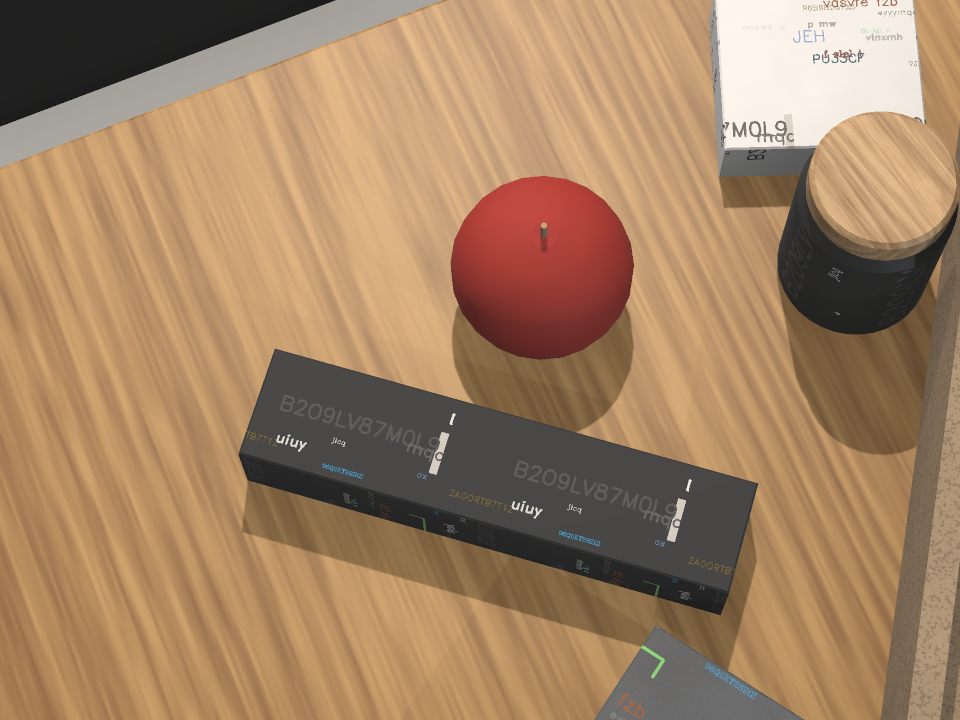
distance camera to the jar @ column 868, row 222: 88.8 cm
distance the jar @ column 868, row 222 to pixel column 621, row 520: 15.0 cm
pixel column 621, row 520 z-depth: 90.9 cm
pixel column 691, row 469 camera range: 91.6 cm
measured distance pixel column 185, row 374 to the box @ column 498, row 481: 14.8 cm
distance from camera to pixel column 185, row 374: 97.1 cm
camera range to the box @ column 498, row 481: 91.5 cm
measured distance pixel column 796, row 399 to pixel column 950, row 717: 14.4 cm
